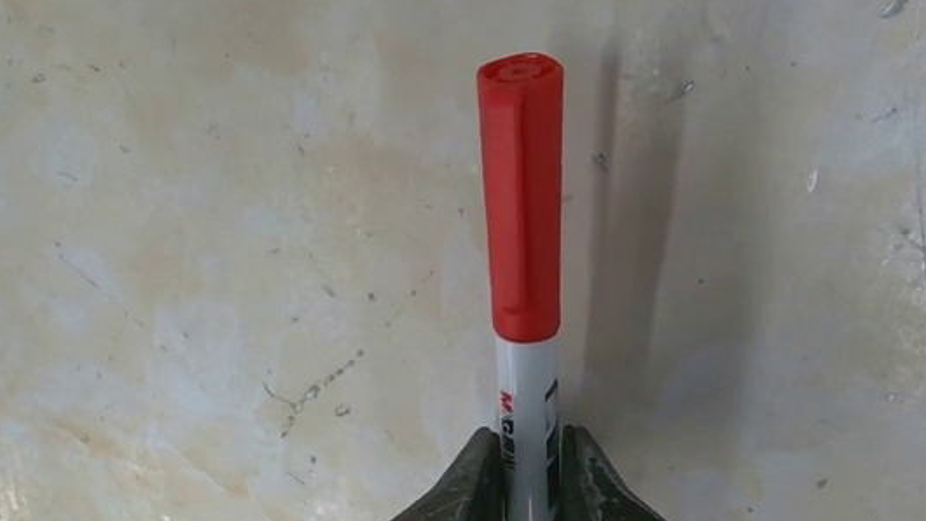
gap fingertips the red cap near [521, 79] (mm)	72
